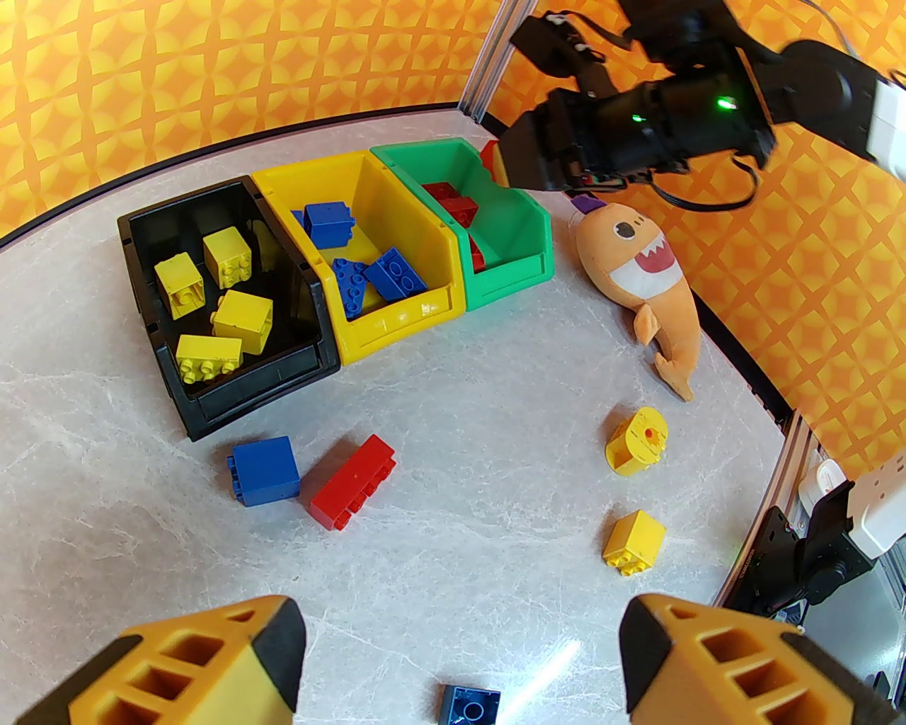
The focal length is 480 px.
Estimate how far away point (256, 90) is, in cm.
45.4
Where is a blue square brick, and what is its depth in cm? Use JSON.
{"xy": [263, 471], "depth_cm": 27.2}
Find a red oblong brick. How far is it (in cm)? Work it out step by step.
Pixel: (353, 482)
Endpoints: (337, 469), (368, 496)
Size in pixels = sqrt((368 - 337)^2 + (496 - 469)^2) = 41 px
True size: about 2.6 cm
Distance from the camera = focal length * true size / size in pixels = 480 * 2.6 / 41 = 30.4 cm
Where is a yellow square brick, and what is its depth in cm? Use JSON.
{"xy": [633, 541], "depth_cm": 32.7}
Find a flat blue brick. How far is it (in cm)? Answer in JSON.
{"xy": [471, 704], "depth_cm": 24.5}
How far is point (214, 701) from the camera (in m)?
0.05
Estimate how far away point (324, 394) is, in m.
0.35
